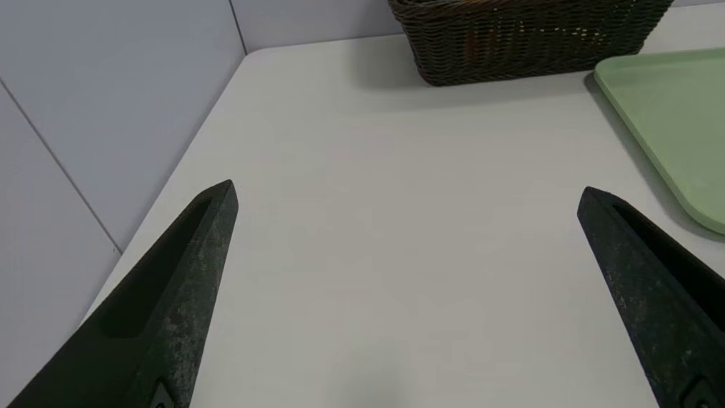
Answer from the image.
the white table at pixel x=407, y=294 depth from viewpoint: 30.3 centimetres
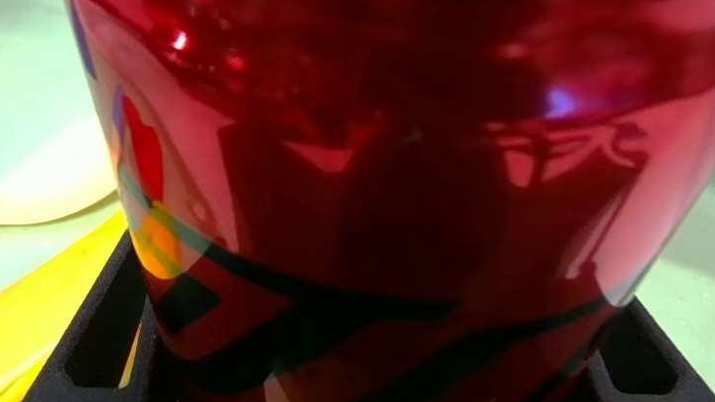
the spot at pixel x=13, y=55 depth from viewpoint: 27.4 centimetres
